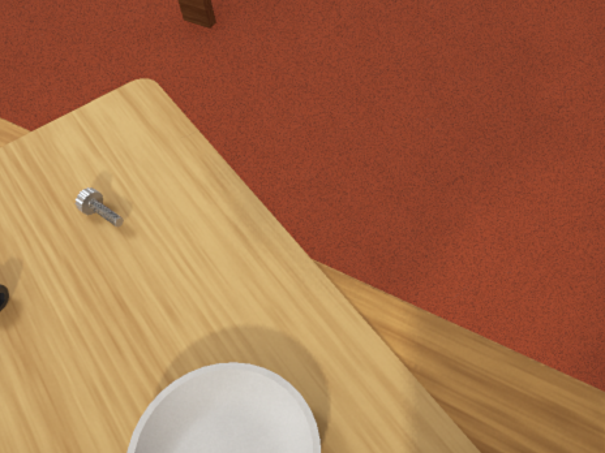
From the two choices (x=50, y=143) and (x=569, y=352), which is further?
(x=569, y=352)

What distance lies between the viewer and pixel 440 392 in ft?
0.880

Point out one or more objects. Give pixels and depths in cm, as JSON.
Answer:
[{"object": "bowl", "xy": [226, 431], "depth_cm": 26.1}, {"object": "bolt", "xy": [95, 205], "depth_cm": 33.6}]

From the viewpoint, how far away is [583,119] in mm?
1496

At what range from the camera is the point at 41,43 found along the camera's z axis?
190.4 cm

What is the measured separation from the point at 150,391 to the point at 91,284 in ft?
0.230

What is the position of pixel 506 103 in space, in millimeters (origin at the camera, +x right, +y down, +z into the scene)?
(498, -301, 1552)

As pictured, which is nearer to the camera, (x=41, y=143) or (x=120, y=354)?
(x=120, y=354)

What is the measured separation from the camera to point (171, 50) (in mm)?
1817

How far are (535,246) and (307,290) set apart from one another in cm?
110.5

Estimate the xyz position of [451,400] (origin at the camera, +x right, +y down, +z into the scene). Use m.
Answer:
(0.063, 0.073, 0.266)

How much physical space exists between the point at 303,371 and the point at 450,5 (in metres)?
1.727

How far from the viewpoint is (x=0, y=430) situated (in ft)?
0.904

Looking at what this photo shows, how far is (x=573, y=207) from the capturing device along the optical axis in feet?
4.426

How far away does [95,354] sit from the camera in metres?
0.293

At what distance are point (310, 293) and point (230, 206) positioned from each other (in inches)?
2.81

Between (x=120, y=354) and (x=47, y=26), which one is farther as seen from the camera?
(x=47, y=26)

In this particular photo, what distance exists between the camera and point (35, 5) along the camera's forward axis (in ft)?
6.662
